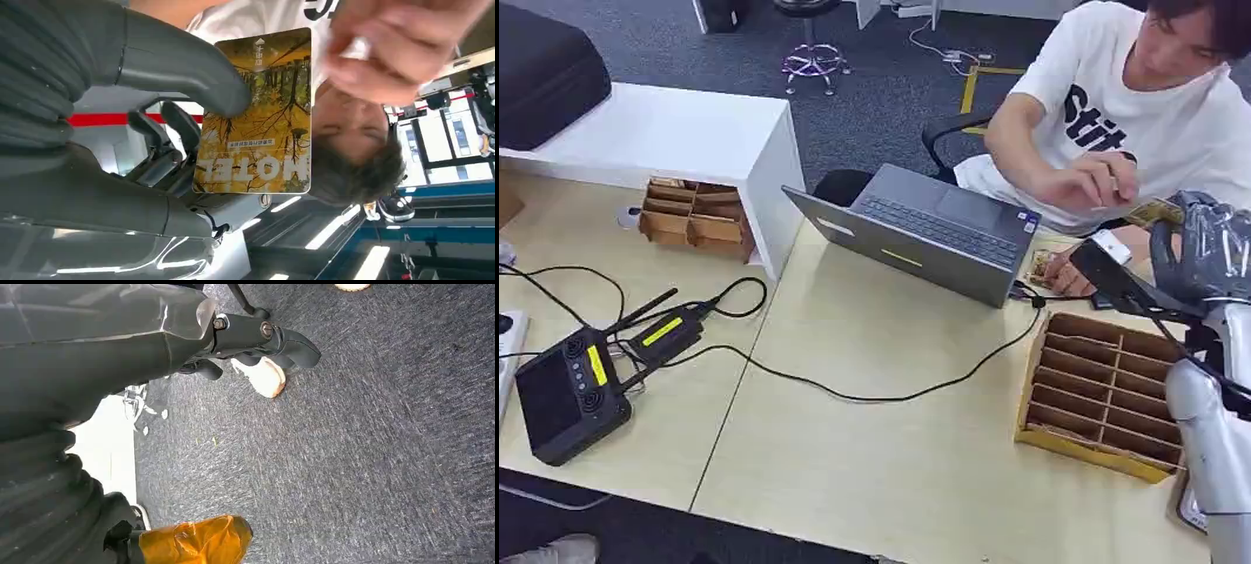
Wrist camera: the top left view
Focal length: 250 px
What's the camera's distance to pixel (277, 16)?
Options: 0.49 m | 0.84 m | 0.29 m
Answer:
0.49 m
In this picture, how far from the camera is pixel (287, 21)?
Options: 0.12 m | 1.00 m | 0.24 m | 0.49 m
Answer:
0.49 m
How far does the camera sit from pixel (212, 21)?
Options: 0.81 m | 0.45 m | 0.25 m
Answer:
0.45 m
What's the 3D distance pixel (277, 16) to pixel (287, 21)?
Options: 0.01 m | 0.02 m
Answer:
0.02 m
